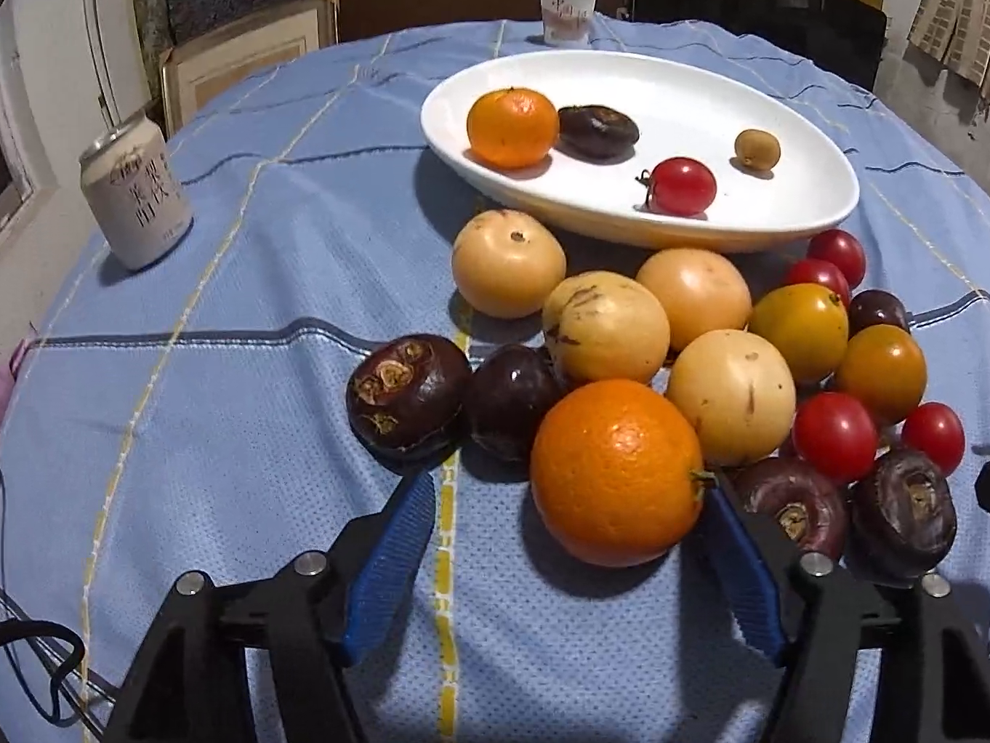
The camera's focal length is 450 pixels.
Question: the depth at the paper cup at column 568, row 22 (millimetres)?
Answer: about 408 mm

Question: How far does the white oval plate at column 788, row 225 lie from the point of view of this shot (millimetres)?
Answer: about 153 mm

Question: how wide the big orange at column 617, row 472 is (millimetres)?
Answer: about 39 mm

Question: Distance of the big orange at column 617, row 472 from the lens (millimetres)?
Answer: about 91 mm

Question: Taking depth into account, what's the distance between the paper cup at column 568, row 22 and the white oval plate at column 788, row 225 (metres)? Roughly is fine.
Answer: about 0.43 m

